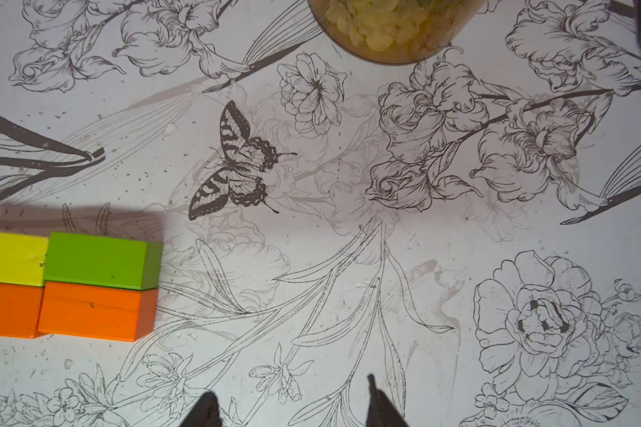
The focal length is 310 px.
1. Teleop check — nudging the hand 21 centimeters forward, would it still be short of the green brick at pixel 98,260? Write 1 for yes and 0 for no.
0
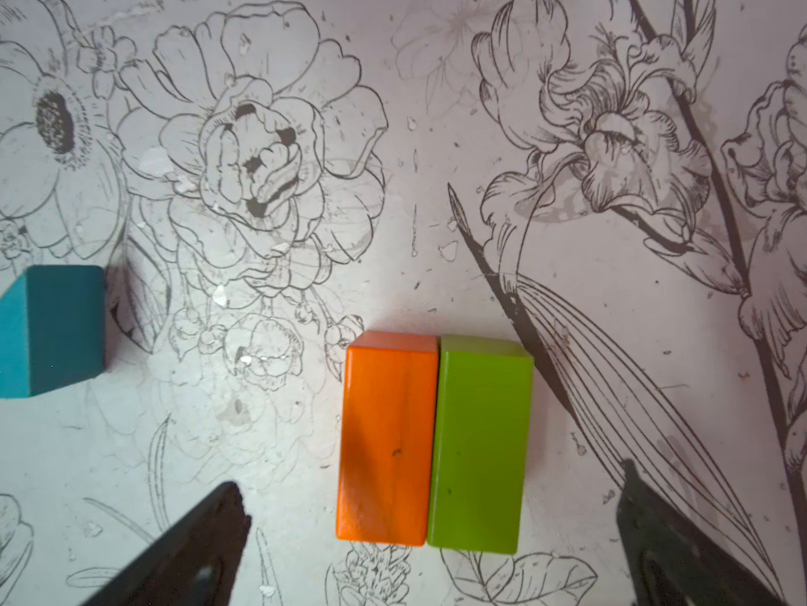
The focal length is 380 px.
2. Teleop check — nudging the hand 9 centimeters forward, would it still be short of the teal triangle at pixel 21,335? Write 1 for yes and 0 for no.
0
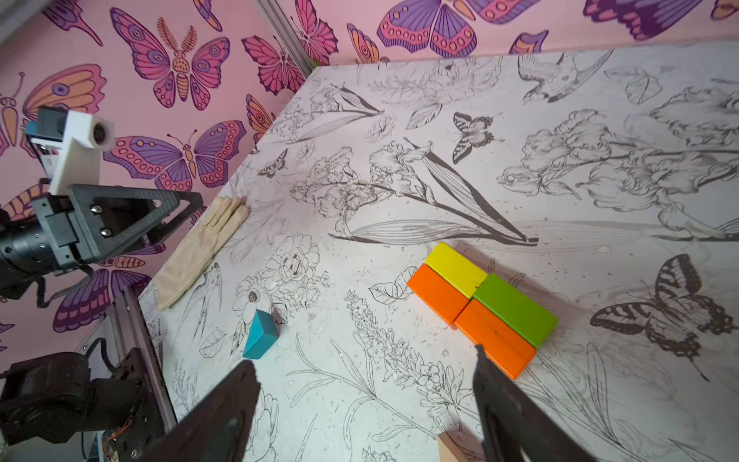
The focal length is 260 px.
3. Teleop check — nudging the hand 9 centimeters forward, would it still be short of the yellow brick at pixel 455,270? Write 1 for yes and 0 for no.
1
